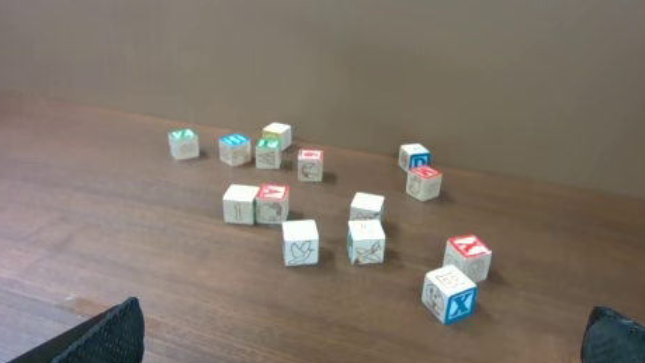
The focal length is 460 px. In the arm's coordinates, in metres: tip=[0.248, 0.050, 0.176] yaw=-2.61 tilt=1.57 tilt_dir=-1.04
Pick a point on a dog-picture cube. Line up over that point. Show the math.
Dog-picture cube: at (470, 255)
Going straight down, the gripper lands: below the picture
Offset right in the picture ≈ 0.102 m
Offset up in the picture ≈ 0.252 m
Picture right, in the arm's axes = (cos(yaw), sin(yaw)) = (cos(-2.61), sin(-2.61)) = (-0.862, -0.507)
Picture up, in the arm's axes = (-sin(yaw), cos(yaw)) = (0.507, -0.862)
Move = offset right * picture right + offset up * picture up = 0.102 * (-0.862, -0.507) + 0.252 * (0.507, -0.862) = (0.040, -0.269) m
Target = tip + move = (0.248, 0.050) + (0.040, -0.269) = (0.288, -0.219) m
Distance to move = sqrt(0.040^2 + (-0.269)^2) = 0.272 m
Lined up to begin with (within 0.02 m)? 0.272 >= 0.02, so no
